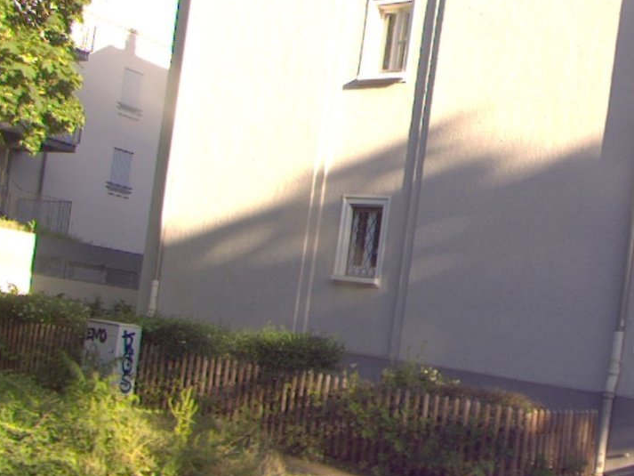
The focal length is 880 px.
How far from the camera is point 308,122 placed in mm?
15099

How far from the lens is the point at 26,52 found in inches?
403

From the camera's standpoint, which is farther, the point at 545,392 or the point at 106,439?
the point at 545,392

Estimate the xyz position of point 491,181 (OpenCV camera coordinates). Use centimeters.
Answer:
(241, -77, 1224)

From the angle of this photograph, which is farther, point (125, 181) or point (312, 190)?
point (125, 181)

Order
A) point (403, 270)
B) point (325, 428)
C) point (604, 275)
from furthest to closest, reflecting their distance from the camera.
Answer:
1. point (403, 270)
2. point (604, 275)
3. point (325, 428)

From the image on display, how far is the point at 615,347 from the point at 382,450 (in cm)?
346

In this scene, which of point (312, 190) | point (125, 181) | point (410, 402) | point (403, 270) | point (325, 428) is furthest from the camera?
point (125, 181)

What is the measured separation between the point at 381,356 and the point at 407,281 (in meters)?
1.14

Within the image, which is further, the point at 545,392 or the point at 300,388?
the point at 545,392

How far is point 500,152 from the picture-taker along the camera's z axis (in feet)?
40.2

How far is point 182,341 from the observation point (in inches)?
434

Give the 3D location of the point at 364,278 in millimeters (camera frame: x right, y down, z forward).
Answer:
(722, 600, 13738)

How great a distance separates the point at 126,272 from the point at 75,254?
151cm

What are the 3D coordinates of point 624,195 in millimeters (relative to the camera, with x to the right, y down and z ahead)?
(3850, -573, 10739)

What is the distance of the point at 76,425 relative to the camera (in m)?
5.75

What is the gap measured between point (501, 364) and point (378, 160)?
154 inches

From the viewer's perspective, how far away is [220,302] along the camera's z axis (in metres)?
16.0

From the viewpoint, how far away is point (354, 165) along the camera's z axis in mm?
14347

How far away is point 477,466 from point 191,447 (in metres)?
2.93

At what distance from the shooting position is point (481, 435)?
7942mm

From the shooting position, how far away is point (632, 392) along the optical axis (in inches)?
401

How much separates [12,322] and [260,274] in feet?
12.4
